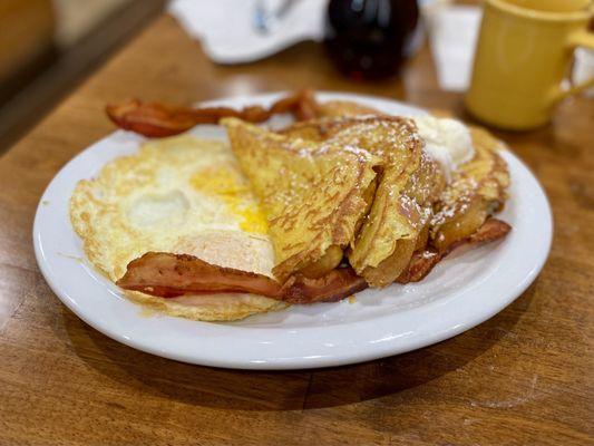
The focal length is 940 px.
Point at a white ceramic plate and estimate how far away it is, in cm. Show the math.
Pixel: (301, 325)
Edges: (47, 280), (528, 284)
Span in the image = √((528 − 47)² + (284 − 280)²) = 481 px
Actual span ≈ 26.9 cm
Depth = focal length × actual span / span in the image = 940 × 26.9 / 481 = 52.6 cm
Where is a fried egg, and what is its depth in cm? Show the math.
Pixel: (175, 220)
Edges: (84, 180), (273, 262)
Span in the image = √((273 − 84)² + (262 − 180)²) = 206 px
Actual span ≈ 13.0 cm
Depth = focal length × actual span / span in the image = 940 × 13.0 / 206 = 59.3 cm
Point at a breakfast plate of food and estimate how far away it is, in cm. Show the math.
Pixel: (288, 230)
Edges: (33, 234), (551, 225)
Span in the image = √((551 − 33)² + (234 − 225)²) = 518 px
Actual span ≈ 30.9 cm
Depth = focal length × actual span / span in the image = 940 × 30.9 / 518 = 56.1 cm
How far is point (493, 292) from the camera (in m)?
0.537
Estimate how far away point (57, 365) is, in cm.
52.1
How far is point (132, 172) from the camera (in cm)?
62.6
